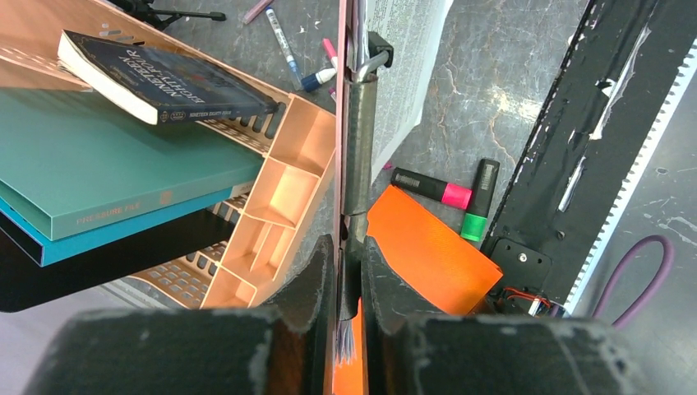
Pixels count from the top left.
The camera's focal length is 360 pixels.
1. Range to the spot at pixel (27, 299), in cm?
Approximately 28 cm.
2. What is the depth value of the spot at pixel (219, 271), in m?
Around 0.47 m.
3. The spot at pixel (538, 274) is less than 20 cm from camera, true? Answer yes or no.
No.
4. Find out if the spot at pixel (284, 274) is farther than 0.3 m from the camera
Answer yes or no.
Yes.
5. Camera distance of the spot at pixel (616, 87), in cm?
It's roughly 42 cm from the lens.
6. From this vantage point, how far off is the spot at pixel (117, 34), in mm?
Its depth is about 447 mm.
